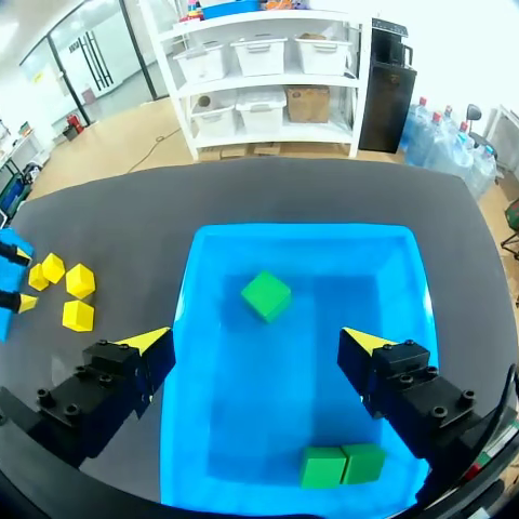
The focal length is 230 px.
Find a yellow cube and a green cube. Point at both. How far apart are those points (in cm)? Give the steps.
Yellow cube: pixel (78, 314), depth ~ 19.1 cm
Green cube: pixel (265, 294), depth ~ 18.0 cm
Offset in the image plane ~ 21.9 cm
Depth offset = 19.1 - 18.0 = 1.1 cm
Straight-line distance = sqrt(offset in the image plane**2 + depth offset**2) = sqrt(21.9**2 + 1.1**2) = 21.9 cm
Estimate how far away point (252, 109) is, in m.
1.147
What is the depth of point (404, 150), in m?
1.284
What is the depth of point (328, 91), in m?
1.103
